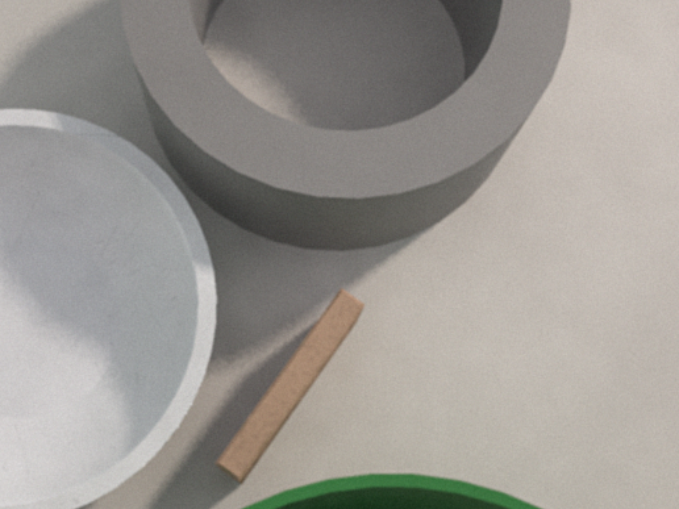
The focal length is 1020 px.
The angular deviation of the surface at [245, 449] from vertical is 90°.
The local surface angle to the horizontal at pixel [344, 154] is 0°.
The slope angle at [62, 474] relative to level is 47°.
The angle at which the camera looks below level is 75°.
